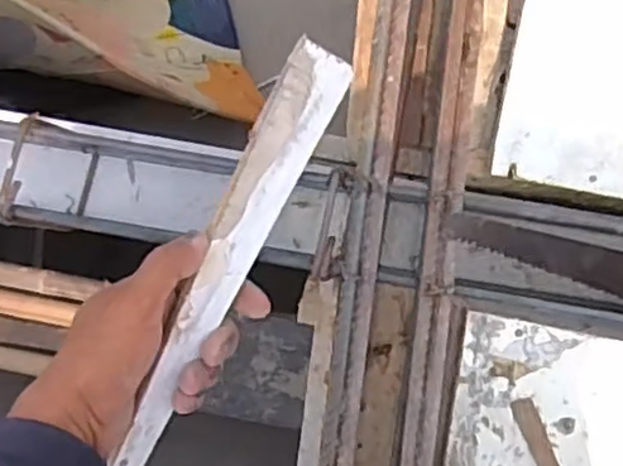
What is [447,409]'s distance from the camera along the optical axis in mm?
515

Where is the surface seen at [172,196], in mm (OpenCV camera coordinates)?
(-109, -29, 634)

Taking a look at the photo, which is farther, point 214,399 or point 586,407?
point 214,399

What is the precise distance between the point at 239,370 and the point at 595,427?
1.475 m

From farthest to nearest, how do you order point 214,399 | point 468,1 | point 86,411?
point 214,399, point 468,1, point 86,411

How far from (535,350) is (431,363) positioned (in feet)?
0.216

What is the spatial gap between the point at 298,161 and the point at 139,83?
2.499 meters

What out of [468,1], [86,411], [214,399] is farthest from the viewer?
[214,399]

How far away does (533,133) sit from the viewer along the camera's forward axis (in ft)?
1.656

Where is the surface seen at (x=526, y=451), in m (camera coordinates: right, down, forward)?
(0.132, 0.134, 0.505)

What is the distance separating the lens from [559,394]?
19.78 inches

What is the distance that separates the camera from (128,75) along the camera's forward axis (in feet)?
9.048

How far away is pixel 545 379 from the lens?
0.503 m

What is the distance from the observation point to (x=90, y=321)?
1.455ft

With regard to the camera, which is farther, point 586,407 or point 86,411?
point 586,407

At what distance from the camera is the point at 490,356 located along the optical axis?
504 mm

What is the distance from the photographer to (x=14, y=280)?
201.3 centimetres

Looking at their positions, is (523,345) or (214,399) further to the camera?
(214,399)

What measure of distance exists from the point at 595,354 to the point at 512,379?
5.2cm

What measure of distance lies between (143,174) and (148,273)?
0.186 metres

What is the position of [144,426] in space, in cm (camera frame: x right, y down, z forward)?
(-10.0, 11.6, 49.0)

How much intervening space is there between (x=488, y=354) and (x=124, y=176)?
12.00 inches

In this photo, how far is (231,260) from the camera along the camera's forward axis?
19.26 inches
